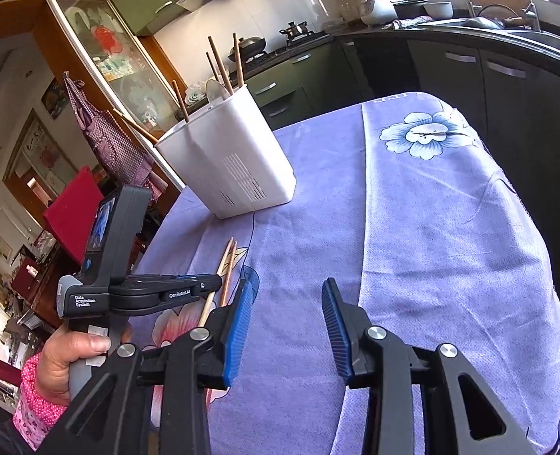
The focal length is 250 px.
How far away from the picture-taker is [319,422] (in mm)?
134

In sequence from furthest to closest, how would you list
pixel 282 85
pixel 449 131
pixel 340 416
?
1. pixel 282 85
2. pixel 449 131
3. pixel 340 416

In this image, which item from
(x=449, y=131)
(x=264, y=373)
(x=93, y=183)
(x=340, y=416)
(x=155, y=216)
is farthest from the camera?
(x=155, y=216)

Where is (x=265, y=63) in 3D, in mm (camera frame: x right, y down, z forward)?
(-104, -1137, 1431)

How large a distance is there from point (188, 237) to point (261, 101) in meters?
1.405

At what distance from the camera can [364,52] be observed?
1065mm

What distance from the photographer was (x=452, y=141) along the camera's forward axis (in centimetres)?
24.9

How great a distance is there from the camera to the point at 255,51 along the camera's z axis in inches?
59.02

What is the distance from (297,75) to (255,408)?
5.530ft

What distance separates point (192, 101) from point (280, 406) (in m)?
2.057

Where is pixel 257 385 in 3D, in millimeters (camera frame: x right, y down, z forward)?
(-19, 134, 177)

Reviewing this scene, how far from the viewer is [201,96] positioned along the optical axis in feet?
5.564

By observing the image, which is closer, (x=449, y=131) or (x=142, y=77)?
(x=449, y=131)

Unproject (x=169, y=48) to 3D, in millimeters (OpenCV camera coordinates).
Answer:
(-1003, -1615, 1620)

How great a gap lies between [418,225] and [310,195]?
5.82 inches

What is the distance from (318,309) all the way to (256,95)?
159.6 cm

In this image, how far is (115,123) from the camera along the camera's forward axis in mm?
1073

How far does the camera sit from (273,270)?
0.259m

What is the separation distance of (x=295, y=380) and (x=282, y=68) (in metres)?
1.665

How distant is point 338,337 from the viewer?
83 mm

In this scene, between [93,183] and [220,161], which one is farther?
[93,183]

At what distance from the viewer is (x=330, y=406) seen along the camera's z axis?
0.460 ft

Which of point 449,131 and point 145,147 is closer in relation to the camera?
point 449,131
